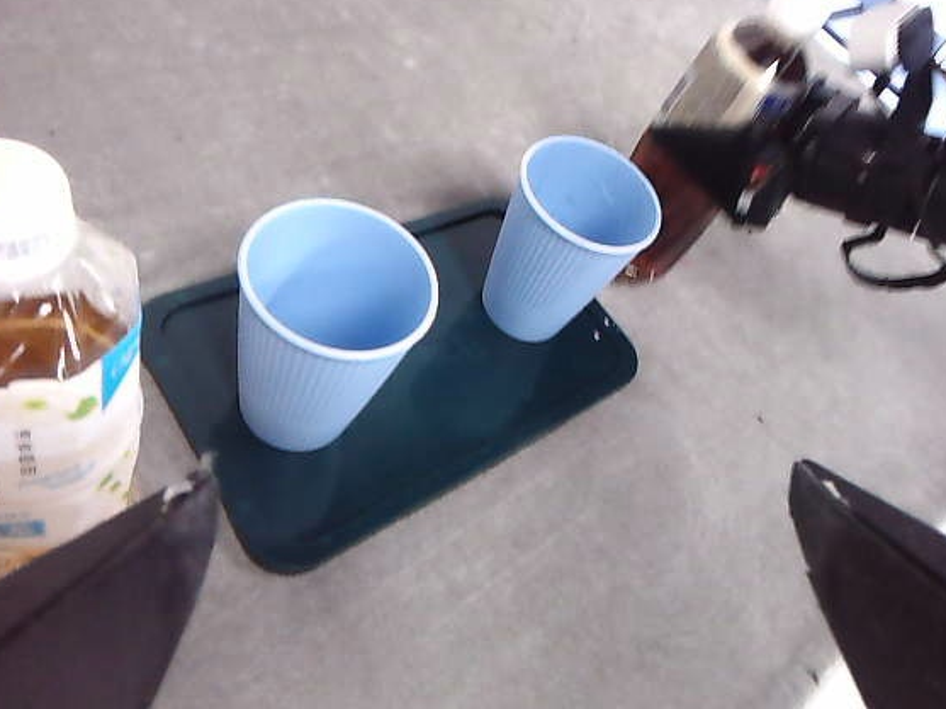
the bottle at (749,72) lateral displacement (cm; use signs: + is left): -13.5
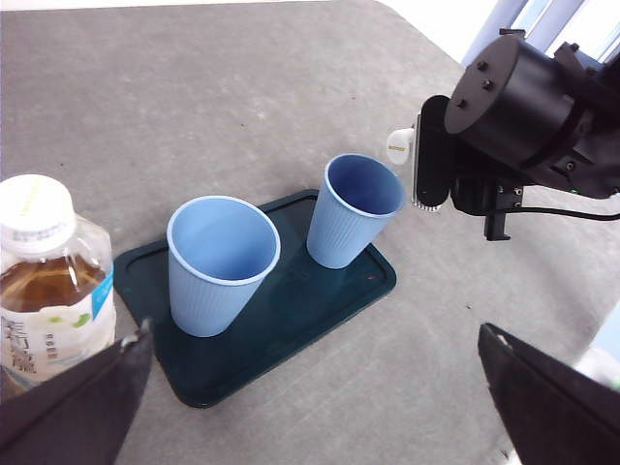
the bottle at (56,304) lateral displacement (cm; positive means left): 11.9
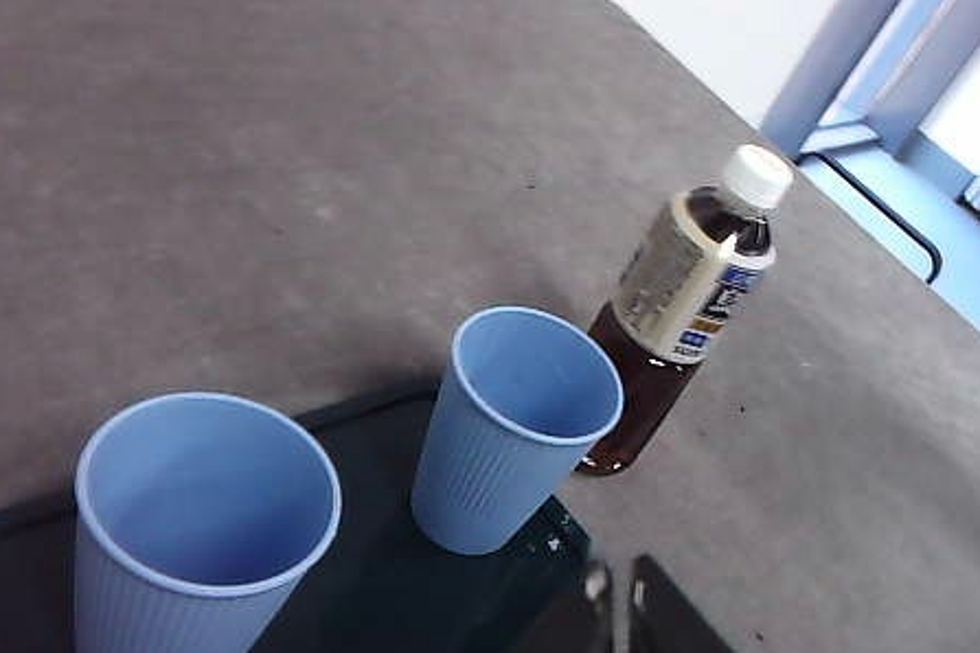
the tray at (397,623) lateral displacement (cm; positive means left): 10.4
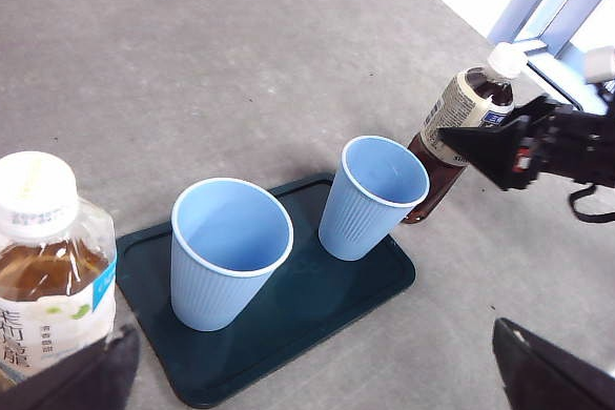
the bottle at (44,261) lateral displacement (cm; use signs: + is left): 11.3
